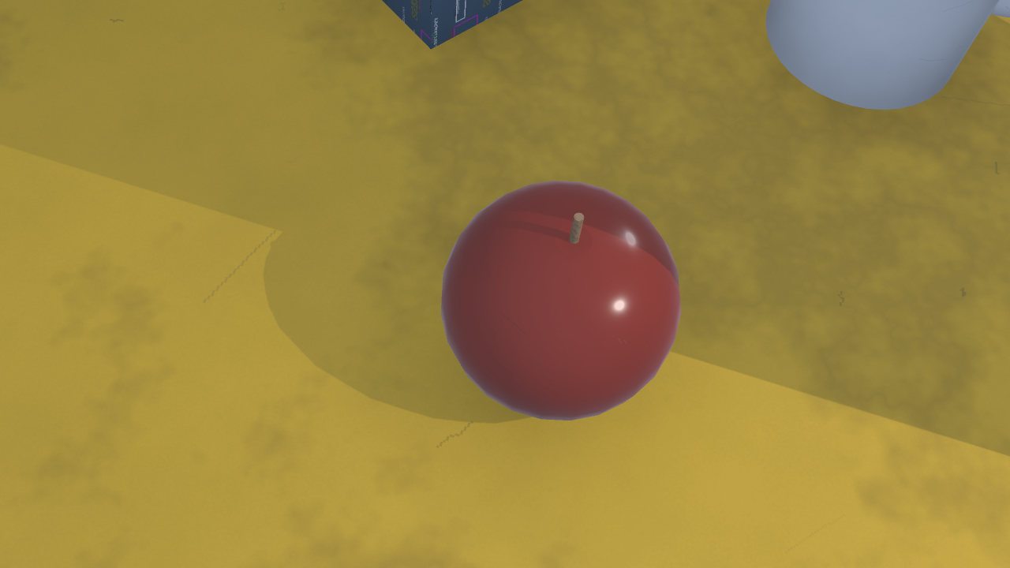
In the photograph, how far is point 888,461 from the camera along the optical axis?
1.014 feet

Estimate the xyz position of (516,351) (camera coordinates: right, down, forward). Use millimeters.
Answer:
(3, 17, 266)

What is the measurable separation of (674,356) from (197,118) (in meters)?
0.177

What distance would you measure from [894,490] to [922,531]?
0.013 meters

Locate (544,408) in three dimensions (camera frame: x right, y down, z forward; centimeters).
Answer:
(1.0, 3.3, 27.7)

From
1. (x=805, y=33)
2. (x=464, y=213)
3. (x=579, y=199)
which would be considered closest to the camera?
(x=579, y=199)

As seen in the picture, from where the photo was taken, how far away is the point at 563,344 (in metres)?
0.263

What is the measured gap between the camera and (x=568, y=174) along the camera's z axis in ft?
1.164

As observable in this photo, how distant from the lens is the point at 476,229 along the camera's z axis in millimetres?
280

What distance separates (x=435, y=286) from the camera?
0.329 metres

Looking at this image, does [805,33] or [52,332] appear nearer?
[52,332]

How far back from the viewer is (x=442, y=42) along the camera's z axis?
38.0cm

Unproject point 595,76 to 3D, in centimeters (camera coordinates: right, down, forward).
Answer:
(3.2, -7.4, 37.8)

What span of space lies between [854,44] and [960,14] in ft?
0.111

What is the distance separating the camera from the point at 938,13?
1.114ft

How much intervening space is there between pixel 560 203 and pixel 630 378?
0.049 metres

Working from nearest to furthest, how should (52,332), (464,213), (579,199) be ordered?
(579,199)
(52,332)
(464,213)

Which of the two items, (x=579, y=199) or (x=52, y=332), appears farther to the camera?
(x=52, y=332)

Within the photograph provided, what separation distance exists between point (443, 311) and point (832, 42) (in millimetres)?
175

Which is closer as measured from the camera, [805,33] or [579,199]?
[579,199]

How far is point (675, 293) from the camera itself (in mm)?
280

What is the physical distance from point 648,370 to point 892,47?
0.157 meters

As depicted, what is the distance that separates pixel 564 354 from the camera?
0.264m
